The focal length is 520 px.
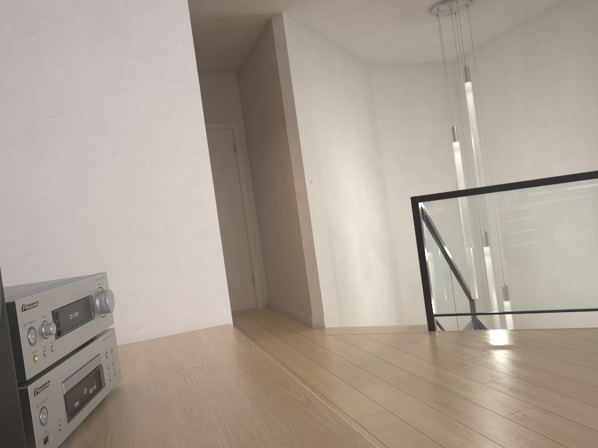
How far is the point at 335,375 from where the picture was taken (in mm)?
3092

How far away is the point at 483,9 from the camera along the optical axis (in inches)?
196

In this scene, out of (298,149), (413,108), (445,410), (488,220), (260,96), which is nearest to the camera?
(445,410)

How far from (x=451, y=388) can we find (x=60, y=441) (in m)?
2.38

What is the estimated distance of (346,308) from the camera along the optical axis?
4.86m

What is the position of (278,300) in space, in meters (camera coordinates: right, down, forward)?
(-0.21, 0.81, 5.47)

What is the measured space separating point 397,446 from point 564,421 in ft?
2.25

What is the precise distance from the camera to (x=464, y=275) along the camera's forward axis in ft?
12.2

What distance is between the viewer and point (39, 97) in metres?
1.07

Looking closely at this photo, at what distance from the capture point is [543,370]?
270cm

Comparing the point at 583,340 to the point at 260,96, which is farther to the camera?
the point at 260,96

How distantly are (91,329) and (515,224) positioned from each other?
3330mm

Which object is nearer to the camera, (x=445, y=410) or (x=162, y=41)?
(x=162, y=41)

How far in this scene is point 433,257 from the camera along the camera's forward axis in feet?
12.5

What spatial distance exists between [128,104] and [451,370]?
7.92ft

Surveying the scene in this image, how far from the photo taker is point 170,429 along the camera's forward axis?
23.0 inches

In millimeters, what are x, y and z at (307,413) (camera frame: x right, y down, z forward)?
(9, 211, 577)

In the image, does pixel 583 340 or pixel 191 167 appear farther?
pixel 583 340

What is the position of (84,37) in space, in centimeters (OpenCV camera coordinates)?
(-45, -40, 110)

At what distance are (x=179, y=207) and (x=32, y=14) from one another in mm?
494

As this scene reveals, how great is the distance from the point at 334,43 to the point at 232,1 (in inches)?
63.3

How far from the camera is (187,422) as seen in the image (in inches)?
23.6

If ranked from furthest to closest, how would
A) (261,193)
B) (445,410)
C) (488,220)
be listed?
1. (261,193)
2. (488,220)
3. (445,410)
